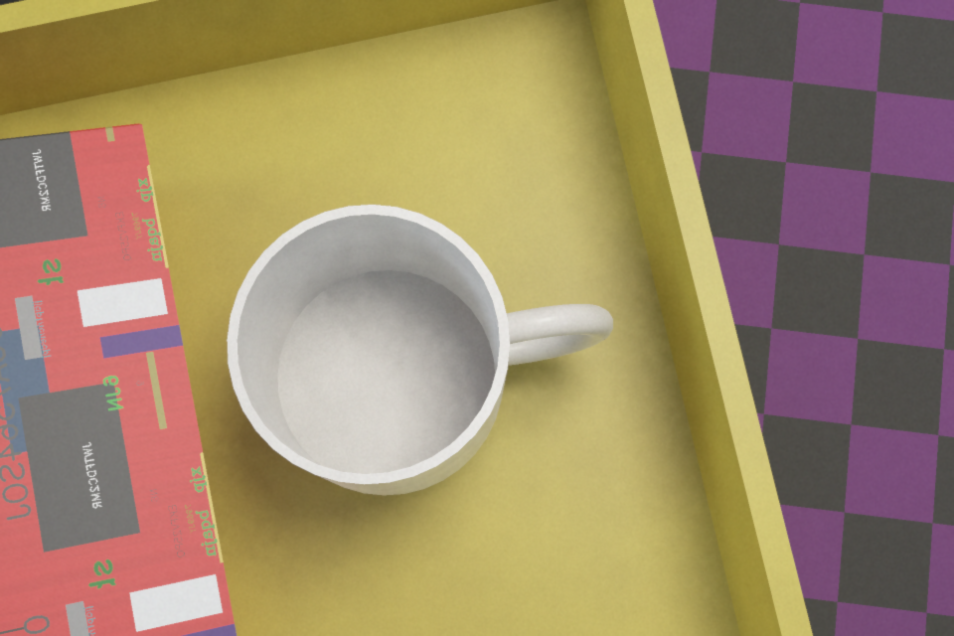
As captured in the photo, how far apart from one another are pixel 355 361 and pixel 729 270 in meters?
0.145

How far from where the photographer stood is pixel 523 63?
0.526 m

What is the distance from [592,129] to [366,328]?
11.5 cm

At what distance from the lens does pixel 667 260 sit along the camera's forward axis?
47.7 centimetres

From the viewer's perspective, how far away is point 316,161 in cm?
51.9

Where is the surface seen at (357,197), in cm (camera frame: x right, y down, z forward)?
(-4.5, -4.6, 51.7)

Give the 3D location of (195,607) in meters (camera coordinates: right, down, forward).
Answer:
(-0.087, 0.090, 0.424)

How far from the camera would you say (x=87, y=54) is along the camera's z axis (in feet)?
1.589

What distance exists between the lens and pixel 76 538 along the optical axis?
0.419 metres

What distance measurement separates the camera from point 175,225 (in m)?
0.515

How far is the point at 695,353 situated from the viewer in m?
0.462

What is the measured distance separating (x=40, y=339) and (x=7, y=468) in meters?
0.041

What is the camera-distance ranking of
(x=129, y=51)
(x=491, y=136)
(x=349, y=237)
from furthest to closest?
(x=491, y=136)
(x=129, y=51)
(x=349, y=237)

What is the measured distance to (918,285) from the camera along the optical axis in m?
0.515

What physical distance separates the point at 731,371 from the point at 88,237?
21.0cm

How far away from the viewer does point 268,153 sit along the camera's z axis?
52.0 cm

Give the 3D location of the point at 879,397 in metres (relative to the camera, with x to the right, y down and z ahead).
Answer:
(0.150, 0.029, 0.508)

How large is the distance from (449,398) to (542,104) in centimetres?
11.9

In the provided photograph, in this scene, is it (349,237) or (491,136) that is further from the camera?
(491,136)

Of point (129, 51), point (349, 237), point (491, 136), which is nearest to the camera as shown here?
point (349, 237)

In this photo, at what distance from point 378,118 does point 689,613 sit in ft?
0.713
